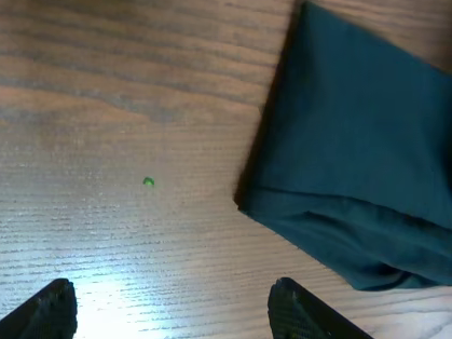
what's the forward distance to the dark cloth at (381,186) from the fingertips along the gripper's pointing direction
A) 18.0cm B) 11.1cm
A) 18.0cm
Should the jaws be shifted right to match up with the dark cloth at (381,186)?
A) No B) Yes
B) Yes
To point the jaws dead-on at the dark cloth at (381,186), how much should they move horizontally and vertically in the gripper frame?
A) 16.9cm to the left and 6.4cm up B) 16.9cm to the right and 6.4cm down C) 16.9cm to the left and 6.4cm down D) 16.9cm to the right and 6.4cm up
B) 16.9cm to the right and 6.4cm down
